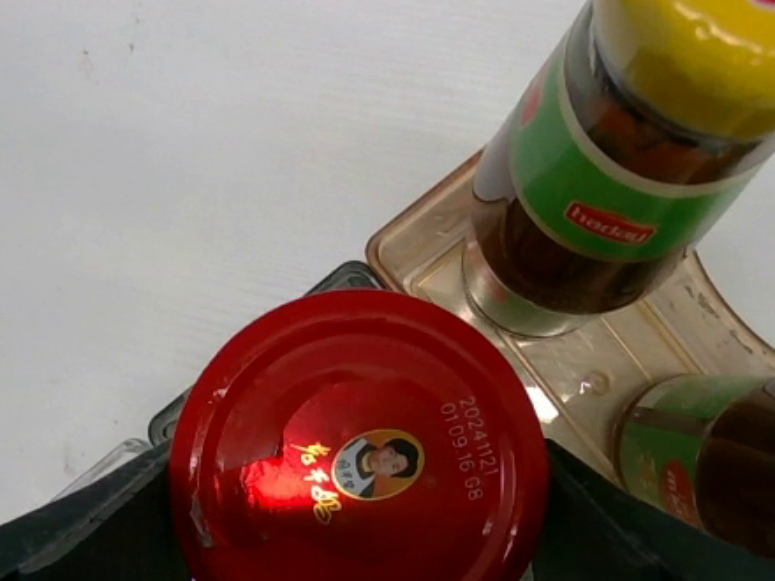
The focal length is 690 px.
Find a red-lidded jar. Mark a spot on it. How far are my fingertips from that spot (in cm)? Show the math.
Where the fingertips would meet: pixel (366, 450), depth: about 14.9 cm
Red-lidded jar: pixel (347, 451), depth: about 11.6 cm
Ahead = object depth - fingertip depth = 11.6 - 14.9 = -3.3 cm
Right of the fingertips: about -0.2 cm
Down from the fingertips: about -0.4 cm
Distance = sqrt(ahead^2 + right^2 + down^2) = sqrt((-3.3)^2 + (-0.2)^2 + (-0.4)^2) = 3.3 cm
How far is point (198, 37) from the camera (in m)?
0.266
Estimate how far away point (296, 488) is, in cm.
11.6
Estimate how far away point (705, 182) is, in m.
0.092
